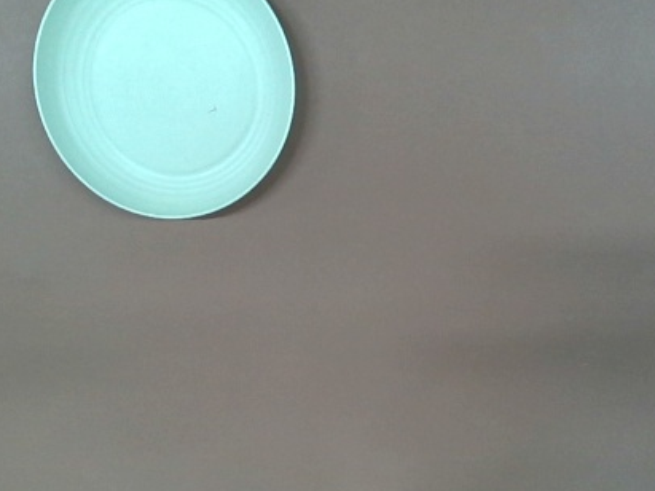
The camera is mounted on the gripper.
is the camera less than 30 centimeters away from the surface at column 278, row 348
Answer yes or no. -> No.
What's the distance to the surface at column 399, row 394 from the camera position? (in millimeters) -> Approximately 617 millimeters.
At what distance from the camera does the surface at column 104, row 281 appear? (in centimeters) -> Approximately 60.5 centimeters.
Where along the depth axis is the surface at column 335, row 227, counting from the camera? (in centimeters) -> Approximately 58.2 centimeters.
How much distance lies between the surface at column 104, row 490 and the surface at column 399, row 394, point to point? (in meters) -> Approximately 0.343 meters.
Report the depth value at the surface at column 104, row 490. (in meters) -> Approximately 0.659 meters.
